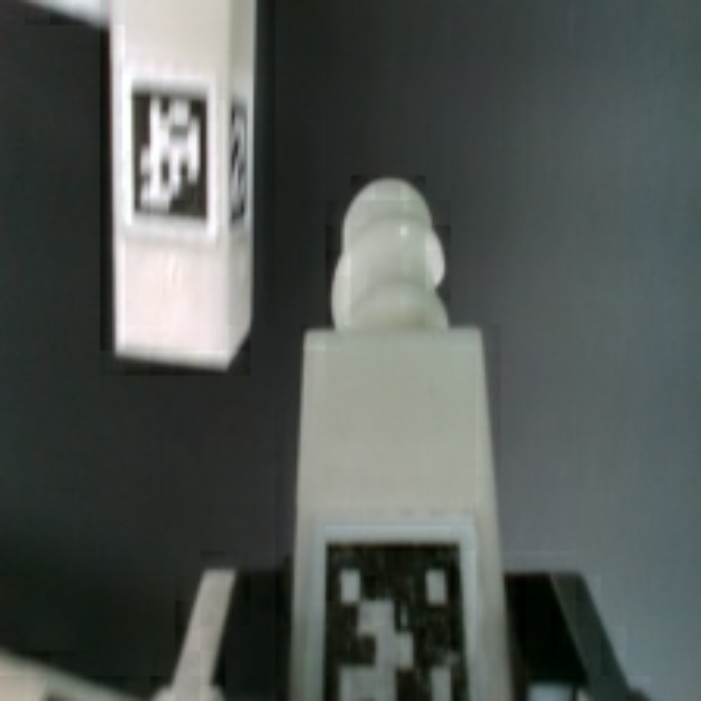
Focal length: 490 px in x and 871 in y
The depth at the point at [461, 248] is 162 millimetres.
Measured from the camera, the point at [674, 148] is 158 millimetres away.
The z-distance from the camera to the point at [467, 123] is 158 millimetres.
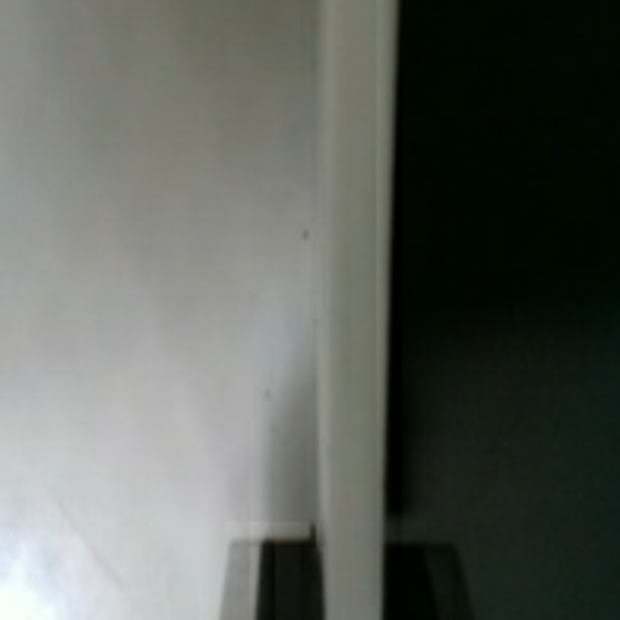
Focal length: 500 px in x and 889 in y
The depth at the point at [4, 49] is 79 millimetres.
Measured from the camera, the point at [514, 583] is 83 millimetres away.
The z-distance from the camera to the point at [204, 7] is 79 millimetres.
